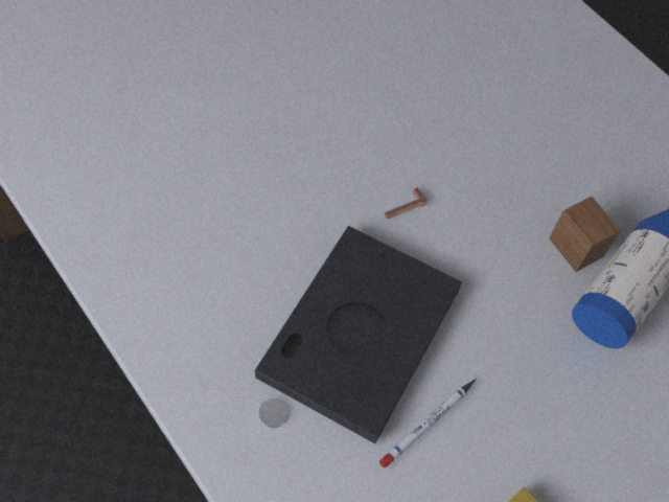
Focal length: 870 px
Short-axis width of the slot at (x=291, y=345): 12 mm
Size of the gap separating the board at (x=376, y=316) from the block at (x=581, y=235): 107 mm
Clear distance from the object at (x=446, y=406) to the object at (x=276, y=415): 84 mm
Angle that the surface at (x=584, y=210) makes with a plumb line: 90 degrees
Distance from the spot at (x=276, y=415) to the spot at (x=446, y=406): 144 mm
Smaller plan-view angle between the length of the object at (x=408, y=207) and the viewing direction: 59 degrees
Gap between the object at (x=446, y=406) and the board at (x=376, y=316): 13 mm
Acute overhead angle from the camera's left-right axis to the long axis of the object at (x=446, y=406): 42 degrees
